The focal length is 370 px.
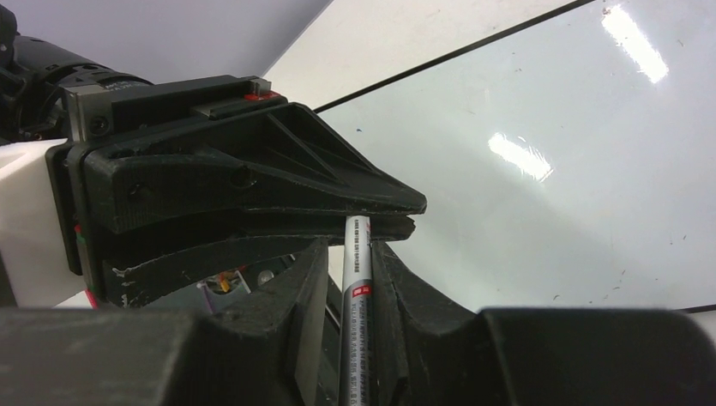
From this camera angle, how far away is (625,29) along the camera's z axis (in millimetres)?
304

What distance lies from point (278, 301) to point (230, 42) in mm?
699

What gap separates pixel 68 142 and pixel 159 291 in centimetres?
5.7

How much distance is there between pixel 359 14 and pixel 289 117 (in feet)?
1.81

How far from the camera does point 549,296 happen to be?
37.7 cm

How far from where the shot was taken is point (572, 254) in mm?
362

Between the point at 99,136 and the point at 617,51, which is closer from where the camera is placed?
the point at 99,136

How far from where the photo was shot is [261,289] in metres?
0.09

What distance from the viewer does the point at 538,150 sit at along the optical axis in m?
0.35

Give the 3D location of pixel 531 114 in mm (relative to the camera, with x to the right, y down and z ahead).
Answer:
(158, -81, 340)

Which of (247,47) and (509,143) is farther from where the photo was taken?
(247,47)

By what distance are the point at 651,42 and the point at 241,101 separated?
0.33m

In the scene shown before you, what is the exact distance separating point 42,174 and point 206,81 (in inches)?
2.69

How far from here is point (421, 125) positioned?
36.9 centimetres

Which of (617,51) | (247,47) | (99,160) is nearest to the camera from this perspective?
(99,160)

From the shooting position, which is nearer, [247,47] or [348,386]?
[348,386]

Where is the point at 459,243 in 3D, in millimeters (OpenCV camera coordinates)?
(106, 42, 392)

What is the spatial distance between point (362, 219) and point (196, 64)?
639 millimetres

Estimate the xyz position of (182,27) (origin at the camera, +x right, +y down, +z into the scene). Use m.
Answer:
(-0.289, -0.289, 0.602)

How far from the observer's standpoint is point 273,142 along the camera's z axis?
16.2 centimetres

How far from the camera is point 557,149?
1.121ft

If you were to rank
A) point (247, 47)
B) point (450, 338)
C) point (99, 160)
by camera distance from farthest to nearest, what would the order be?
point (247, 47) → point (99, 160) → point (450, 338)

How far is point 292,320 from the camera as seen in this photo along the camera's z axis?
70 millimetres
